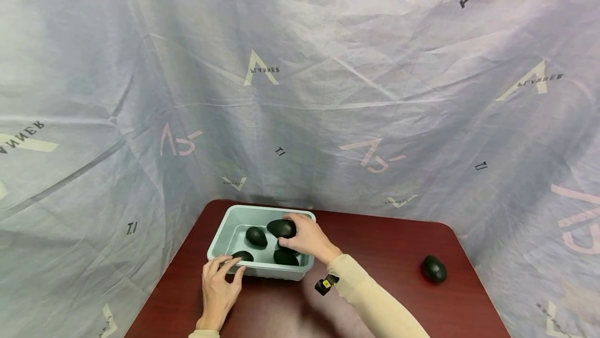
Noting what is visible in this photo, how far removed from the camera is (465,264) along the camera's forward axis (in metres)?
0.769

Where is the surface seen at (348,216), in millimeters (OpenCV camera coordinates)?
(221, 239, 998)

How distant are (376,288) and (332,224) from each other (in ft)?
1.841

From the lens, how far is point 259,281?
27.00 inches

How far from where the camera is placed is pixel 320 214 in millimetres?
1012

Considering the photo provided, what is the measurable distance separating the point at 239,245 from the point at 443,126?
741mm

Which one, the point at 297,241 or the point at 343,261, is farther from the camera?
the point at 297,241

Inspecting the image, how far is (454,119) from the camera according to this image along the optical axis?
57.0cm

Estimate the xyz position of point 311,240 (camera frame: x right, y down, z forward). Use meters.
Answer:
(0.026, 0.178, 0.496)

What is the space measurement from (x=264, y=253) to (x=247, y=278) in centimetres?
10.7

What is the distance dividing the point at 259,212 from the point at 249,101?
16.45 inches

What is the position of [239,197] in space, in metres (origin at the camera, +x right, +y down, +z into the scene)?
(-0.248, 0.133, 0.928)

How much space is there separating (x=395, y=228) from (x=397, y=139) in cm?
52.0

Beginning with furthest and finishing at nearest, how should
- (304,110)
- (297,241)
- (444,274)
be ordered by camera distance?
(444,274), (304,110), (297,241)

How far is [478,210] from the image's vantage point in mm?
777

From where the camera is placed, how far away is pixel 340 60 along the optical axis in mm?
463

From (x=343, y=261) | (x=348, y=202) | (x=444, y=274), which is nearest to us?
(x=343, y=261)

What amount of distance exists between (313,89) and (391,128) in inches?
9.22

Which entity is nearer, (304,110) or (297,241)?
(297,241)

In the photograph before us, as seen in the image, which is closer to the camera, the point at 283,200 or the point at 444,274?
the point at 444,274

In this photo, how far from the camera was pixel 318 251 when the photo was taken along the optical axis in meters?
0.482

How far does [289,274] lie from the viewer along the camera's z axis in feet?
2.151

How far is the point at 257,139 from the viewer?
2.272ft
